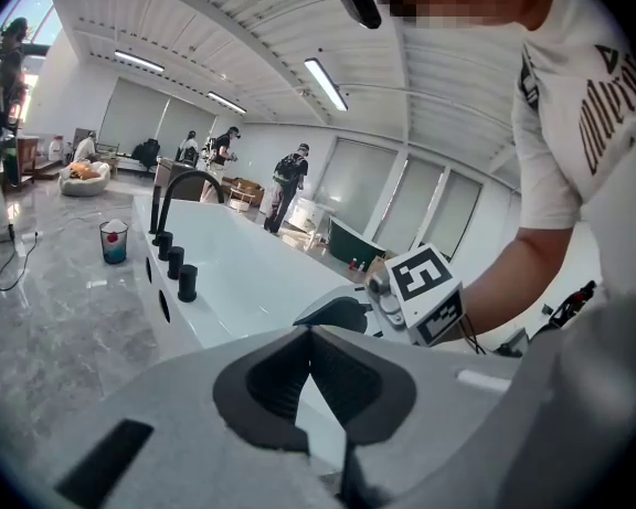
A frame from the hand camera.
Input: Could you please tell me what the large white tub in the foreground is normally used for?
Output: It is normally filled with water for bathing.
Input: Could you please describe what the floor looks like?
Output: The floor is shiny and grey with a marble-like pattern.
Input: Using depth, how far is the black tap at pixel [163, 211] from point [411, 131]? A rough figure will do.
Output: Approximately 13 feet
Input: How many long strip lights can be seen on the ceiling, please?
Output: Three strip lights.
